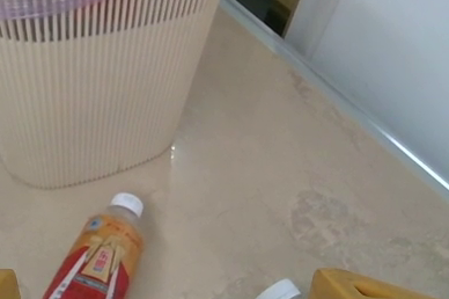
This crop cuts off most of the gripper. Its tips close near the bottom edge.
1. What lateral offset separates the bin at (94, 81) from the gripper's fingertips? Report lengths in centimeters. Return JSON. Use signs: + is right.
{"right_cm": -5.7}
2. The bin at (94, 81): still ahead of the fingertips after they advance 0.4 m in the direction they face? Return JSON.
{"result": false}
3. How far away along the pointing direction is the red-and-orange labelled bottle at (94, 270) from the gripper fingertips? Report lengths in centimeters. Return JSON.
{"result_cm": 19.6}
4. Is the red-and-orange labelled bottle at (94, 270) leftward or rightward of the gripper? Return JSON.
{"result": "left"}
